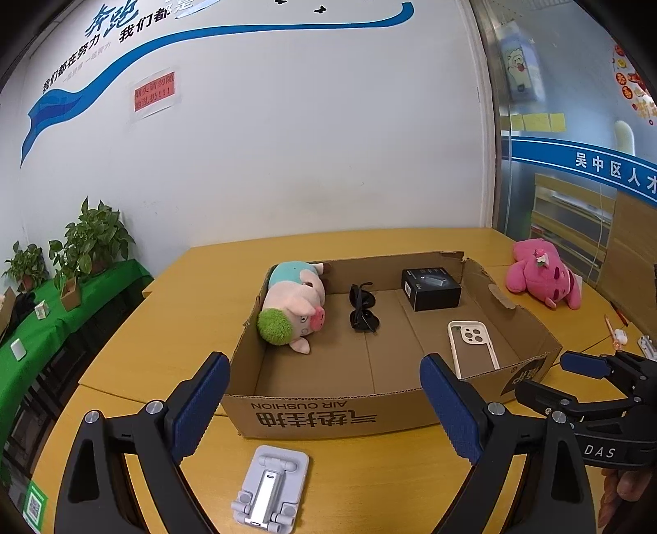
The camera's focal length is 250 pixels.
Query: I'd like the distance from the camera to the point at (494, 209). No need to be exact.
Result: 95 centimetres or so.
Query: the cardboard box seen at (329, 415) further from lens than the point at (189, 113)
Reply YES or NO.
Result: NO.
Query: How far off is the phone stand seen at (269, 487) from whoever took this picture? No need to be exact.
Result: About 19 centimetres.
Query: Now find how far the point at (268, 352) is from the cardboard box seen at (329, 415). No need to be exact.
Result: Roughly 19 centimetres in a straight line.
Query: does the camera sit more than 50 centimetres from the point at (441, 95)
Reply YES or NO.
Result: YES.
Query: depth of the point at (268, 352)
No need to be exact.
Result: Somewhere near 40 centimetres.
